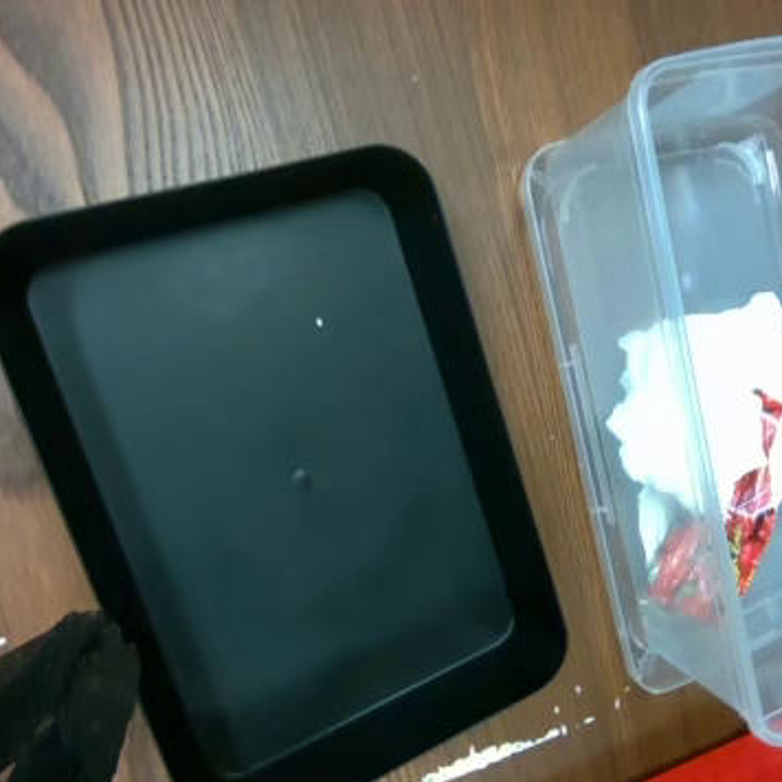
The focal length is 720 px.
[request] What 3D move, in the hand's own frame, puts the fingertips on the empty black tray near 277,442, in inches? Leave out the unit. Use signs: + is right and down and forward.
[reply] (-3.6, 3.7, 8.7)
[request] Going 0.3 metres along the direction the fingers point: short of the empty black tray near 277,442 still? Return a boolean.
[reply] False
